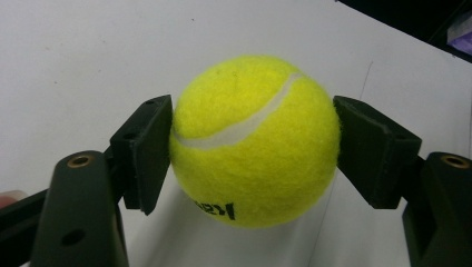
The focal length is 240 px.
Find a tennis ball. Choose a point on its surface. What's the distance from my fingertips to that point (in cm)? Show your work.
Where the fingertips would meet: pixel (246, 123), depth ≈ 10.8 cm
Tennis ball: pixel (254, 141), depth ≈ 6.3 cm
Ahead = object depth - fingertip depth = 6.3 - 10.8 = -4.5 cm
Right of the fingertips ≈ 0.0 cm
Down from the fingertips ≈ 0.7 cm
Straight-line distance = √(ahead² + right² + down²) = √((-4.5)² + 0.0² + 0.7²) = 4.6 cm
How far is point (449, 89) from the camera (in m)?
0.216
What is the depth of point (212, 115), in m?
0.067
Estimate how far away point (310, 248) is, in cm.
13.8
